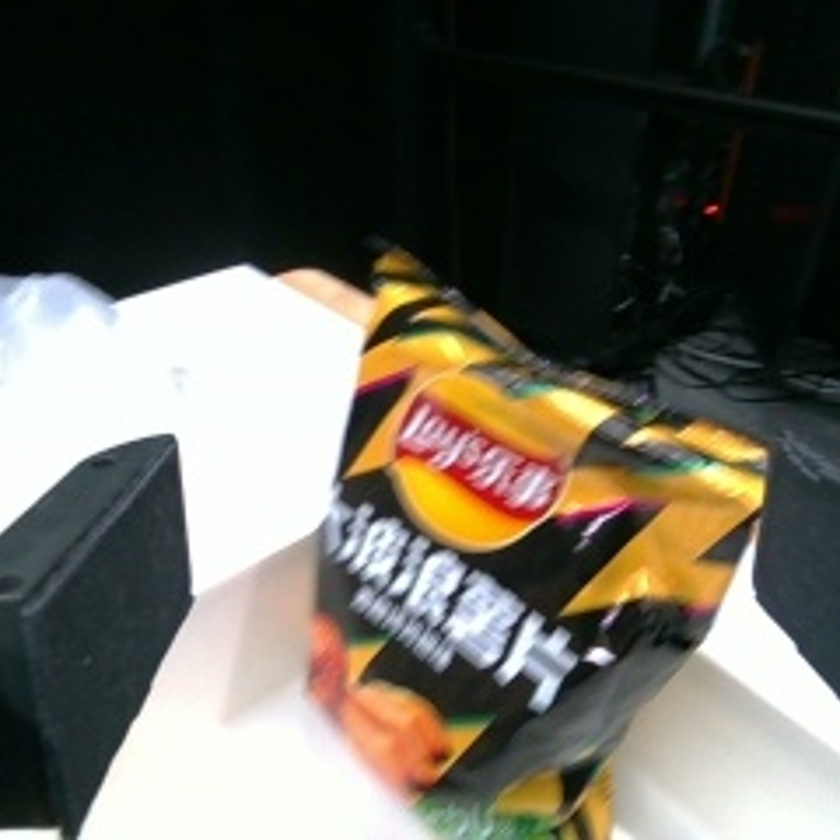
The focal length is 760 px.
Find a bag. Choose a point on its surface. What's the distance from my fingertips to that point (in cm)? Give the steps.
Where the fingertips would meet: pixel (468, 464), depth ≈ 11.2 cm
Bag: pixel (526, 579), depth ≈ 23.0 cm
Forward = object depth - fingertip depth = 23.0 - 11.2 = 11.8 cm
Right of the fingertips ≈ 2.7 cm
Down from the fingertips ≈ 4.2 cm
Total distance = √(forward² + right² + down²) = √(11.8² + 2.7² + 4.2²) = 12.8 cm
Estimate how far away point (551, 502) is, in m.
0.228
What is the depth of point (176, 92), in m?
1.309
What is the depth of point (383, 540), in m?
0.259
